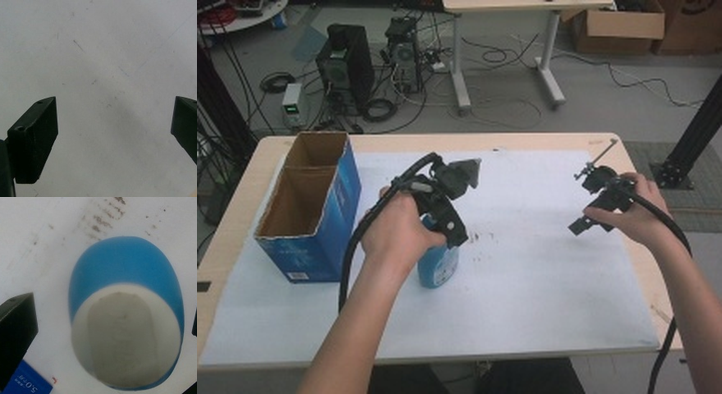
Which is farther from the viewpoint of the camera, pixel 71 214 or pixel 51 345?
pixel 51 345

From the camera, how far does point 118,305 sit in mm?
43

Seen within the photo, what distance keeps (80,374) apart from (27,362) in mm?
86

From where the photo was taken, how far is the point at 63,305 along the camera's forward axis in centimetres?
25.2

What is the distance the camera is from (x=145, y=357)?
0.04 m

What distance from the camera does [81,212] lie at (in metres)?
0.23

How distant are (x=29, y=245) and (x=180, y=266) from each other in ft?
0.66

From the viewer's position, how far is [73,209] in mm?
230

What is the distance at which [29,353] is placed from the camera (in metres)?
0.27

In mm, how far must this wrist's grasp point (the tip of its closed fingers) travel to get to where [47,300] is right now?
164

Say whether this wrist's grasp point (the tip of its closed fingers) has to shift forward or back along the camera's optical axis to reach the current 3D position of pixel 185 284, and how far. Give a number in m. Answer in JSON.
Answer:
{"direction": "forward", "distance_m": 0.112}

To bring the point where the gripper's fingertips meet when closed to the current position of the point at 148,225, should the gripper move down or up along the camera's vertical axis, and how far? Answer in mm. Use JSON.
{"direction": "up", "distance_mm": 93}

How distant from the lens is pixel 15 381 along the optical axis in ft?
0.78

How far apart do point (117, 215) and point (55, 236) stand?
0.09m

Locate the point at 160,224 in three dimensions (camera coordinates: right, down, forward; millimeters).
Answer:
(76, -87, 218)

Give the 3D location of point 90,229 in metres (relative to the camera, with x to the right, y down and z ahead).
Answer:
(-0.010, -0.086, 0.230)

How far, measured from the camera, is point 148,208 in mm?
217

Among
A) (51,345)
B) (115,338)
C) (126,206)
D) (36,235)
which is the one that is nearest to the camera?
(115,338)

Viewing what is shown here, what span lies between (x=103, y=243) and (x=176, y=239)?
3.53 inches

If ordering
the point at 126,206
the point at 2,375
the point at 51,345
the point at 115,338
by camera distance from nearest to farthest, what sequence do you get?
1. the point at 115,338
2. the point at 2,375
3. the point at 126,206
4. the point at 51,345

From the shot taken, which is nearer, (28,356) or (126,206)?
(126,206)

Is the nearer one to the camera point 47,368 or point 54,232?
point 54,232

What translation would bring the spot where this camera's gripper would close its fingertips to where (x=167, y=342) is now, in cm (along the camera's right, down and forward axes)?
(0.9, 0.6, -6.7)

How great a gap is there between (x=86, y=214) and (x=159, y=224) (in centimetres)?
9.3

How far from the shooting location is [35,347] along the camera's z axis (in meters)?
0.27

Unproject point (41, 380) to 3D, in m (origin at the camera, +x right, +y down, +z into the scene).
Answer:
(-0.087, 0.130, 0.269)
